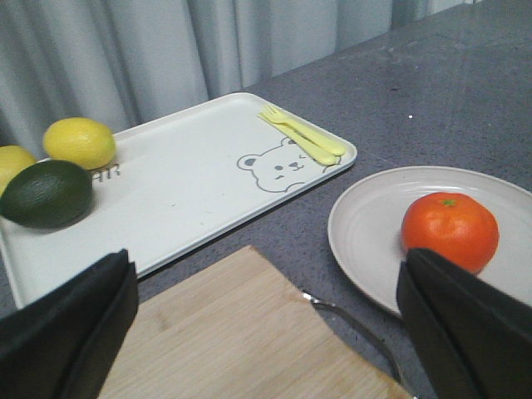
| fingertips to the plate at (366, 215) | 30.2 cm |
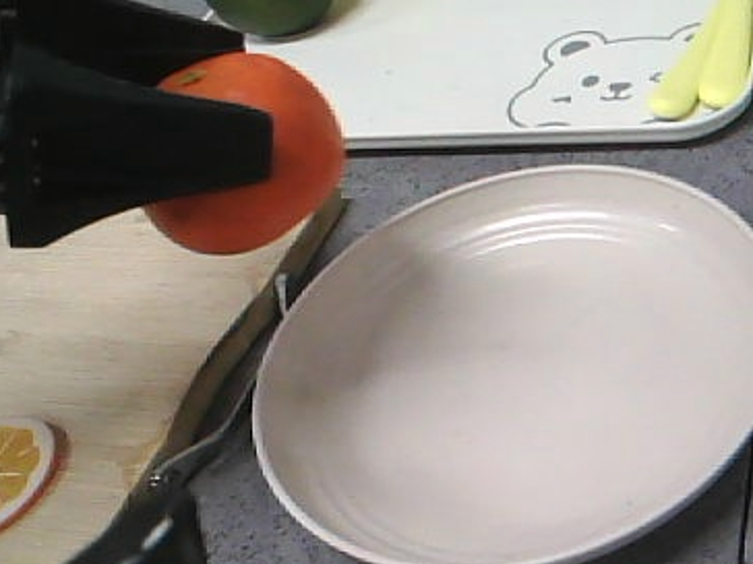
| fingertips to the glossy red-orange orange at (234, 220) | 22.3 cm |
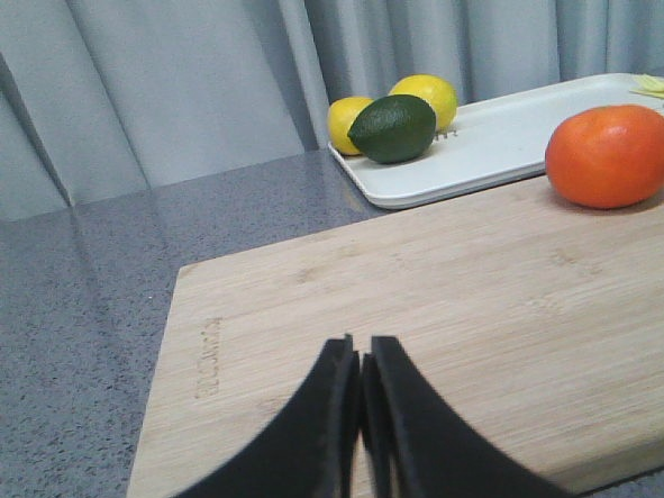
| fingertips to the glossy red-orange orange | 25.0 cm |
